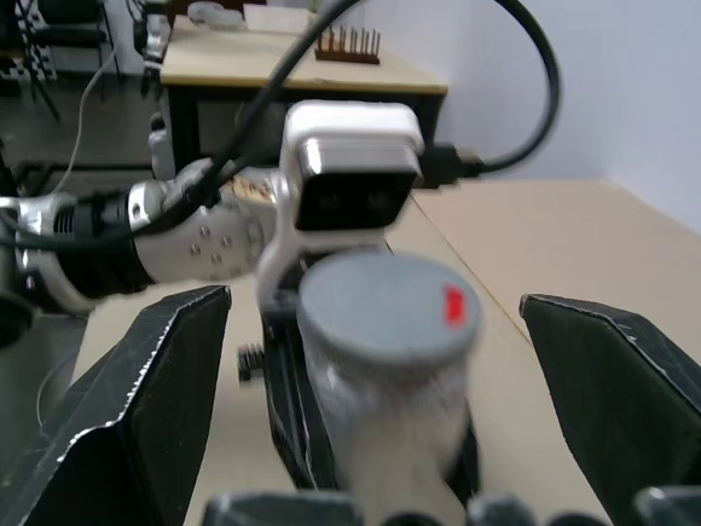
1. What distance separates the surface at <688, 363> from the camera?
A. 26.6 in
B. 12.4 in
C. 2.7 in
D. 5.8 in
C
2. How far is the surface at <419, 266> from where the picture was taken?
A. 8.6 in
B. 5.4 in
B
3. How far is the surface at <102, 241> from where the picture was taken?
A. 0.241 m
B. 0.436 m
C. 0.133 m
A
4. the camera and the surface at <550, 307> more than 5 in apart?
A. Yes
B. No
B
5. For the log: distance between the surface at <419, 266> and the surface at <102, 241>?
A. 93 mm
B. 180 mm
B
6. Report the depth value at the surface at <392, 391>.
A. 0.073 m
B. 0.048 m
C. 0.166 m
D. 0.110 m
D
